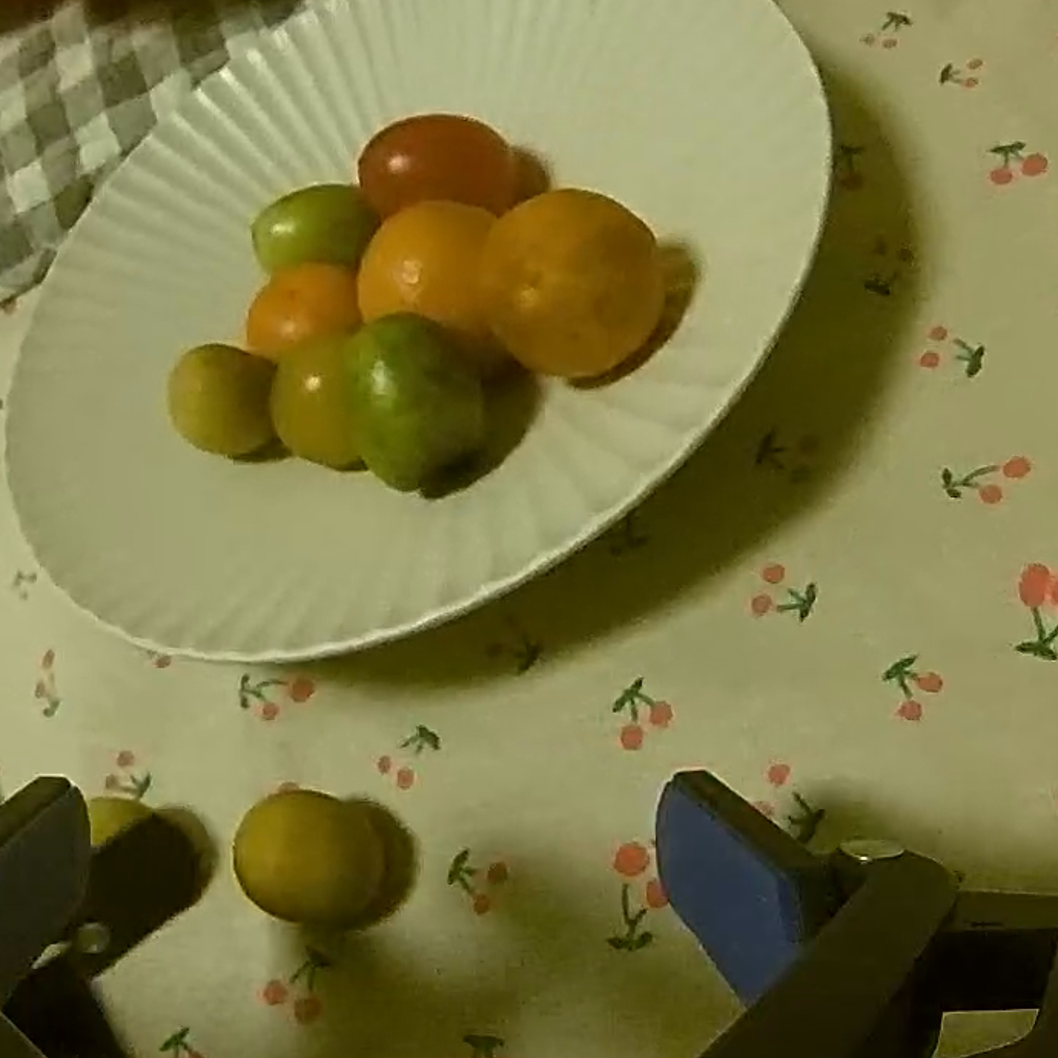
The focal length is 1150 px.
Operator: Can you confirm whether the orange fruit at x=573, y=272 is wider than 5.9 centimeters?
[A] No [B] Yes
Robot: [A] No
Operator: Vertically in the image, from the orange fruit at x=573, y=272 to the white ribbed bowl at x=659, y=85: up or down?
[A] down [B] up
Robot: [B] up
